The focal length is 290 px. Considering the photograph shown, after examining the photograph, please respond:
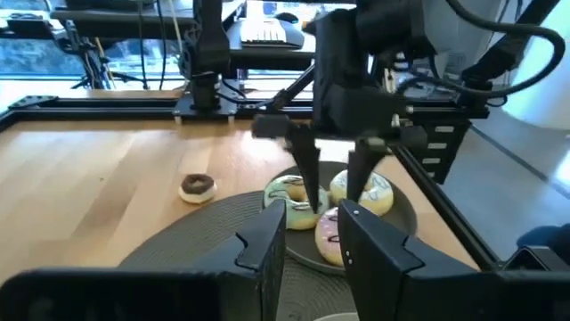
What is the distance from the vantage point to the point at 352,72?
0.928 ft

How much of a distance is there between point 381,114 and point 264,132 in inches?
4.36

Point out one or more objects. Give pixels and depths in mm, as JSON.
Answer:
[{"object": "cream donut", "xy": [380, 196], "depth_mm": 377}]

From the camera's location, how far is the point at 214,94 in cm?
59.1

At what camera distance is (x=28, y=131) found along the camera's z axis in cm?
53.4

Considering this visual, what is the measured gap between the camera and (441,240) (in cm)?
36.6

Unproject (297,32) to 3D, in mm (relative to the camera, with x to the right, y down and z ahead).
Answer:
(36, -456, 1003)

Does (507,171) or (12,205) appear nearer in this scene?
(12,205)

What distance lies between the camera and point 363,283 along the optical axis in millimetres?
80

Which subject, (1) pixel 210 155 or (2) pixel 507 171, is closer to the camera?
(1) pixel 210 155

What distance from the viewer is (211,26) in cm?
50.9

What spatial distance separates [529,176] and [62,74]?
387.8cm

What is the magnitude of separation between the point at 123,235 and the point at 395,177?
0.401m

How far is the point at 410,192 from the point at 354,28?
27.1 centimetres

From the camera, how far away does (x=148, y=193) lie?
411mm

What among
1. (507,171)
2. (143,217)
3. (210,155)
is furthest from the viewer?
(507,171)

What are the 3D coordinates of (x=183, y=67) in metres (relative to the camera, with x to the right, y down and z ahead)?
(-0.204, -0.190, 0.567)

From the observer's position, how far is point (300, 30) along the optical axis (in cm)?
110.4
